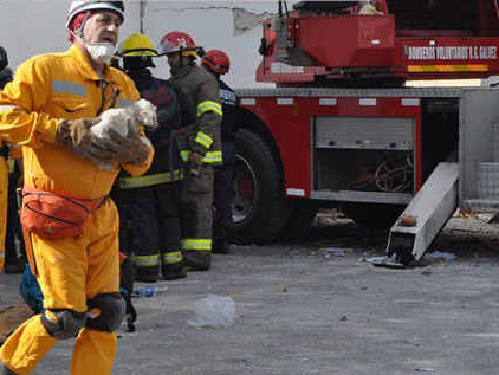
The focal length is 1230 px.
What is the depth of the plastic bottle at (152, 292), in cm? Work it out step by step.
Opposite edges: (133, 291), (168, 291)
Physical size ≈ 25.6 cm
Apparent size = 168 − 133 = 35 px
Distance from the camera = focal length × physical size ÷ apparent size = 1230 × 25.6 ÷ 35 = 899.7 cm
